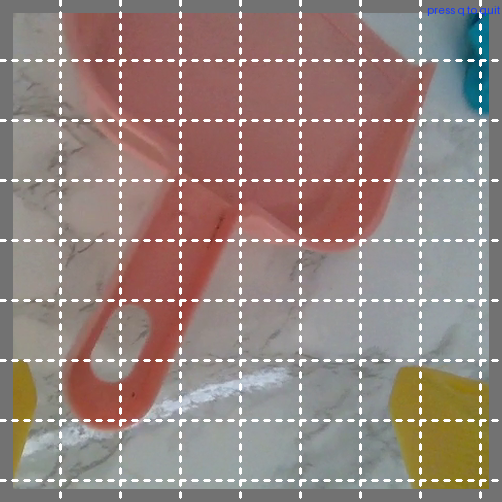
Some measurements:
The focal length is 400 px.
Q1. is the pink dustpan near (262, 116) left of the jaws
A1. no

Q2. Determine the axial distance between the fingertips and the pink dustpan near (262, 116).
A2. around 11.3 centimeters

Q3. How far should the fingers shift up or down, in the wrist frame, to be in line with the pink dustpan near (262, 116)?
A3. 4.1 centimeters up

